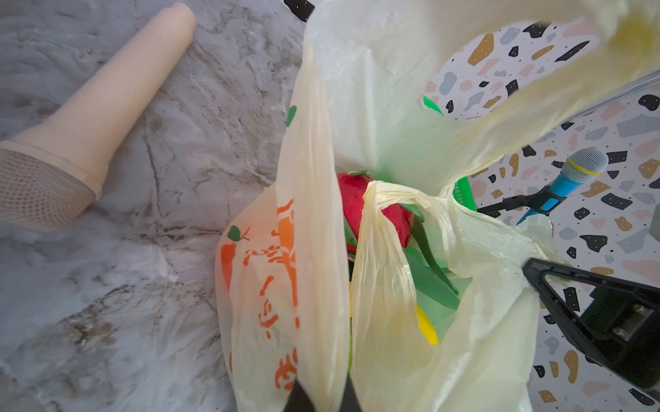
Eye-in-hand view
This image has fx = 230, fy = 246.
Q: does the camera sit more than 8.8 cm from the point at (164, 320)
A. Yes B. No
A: A
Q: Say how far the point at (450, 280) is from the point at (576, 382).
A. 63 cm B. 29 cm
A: A
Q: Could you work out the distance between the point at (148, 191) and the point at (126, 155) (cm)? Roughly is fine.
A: 3 cm
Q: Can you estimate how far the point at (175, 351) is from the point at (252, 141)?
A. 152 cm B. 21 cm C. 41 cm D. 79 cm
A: B
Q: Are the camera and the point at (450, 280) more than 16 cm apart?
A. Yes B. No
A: A
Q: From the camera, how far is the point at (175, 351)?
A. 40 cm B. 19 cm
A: B
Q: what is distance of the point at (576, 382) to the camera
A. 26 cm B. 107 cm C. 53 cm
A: C
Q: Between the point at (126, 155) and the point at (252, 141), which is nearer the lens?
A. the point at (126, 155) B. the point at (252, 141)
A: A
